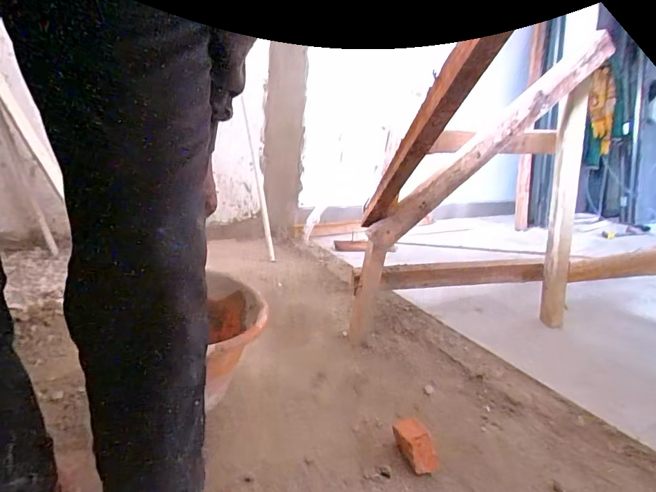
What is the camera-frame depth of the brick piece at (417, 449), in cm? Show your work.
Edge pixels: (402, 418), (430, 474)
Actual size across the view ≈ 11.2 cm
Apparent size = √((430 - 402)² + (474 - 418)²) = 63 px
Focal length ≈ 410 px
Distance from the camera = focal length × actual size / apparent size = 410 × 11.2 / 63 = 72.9 cm
